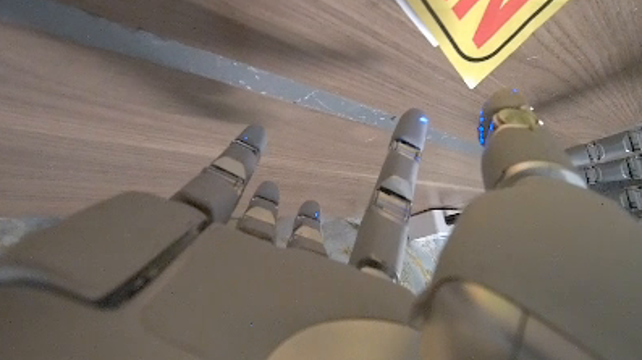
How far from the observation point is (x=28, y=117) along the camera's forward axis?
0.637 feet

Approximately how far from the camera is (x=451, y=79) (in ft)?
0.77

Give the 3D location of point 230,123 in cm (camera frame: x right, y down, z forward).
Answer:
(-5.9, -3.5, 23.8)

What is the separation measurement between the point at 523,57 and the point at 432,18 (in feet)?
0.33

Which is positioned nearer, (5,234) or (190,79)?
(190,79)

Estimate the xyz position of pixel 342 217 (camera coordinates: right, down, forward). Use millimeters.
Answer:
(36, 56, 593)

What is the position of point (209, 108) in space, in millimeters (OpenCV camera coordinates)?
(-66, -39, 217)

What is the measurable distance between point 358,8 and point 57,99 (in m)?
0.15

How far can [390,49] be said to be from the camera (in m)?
0.19

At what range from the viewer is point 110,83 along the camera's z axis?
0.18 meters

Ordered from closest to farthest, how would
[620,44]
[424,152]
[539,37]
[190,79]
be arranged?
[190,79] → [539,37] → [620,44] → [424,152]

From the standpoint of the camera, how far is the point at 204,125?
0.23 meters

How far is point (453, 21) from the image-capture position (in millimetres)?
167

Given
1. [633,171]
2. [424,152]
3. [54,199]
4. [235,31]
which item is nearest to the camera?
[235,31]

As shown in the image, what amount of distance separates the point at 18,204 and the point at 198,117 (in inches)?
7.45

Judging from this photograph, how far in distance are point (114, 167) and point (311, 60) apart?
0.17 m

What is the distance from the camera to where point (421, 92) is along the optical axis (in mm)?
245

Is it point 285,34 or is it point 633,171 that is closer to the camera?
point 285,34

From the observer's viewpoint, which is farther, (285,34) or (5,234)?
(5,234)

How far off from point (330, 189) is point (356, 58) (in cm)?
24.8

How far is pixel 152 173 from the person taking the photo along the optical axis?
0.950 feet

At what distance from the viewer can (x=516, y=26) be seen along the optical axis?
178 mm

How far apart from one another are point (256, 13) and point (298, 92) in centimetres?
6.8
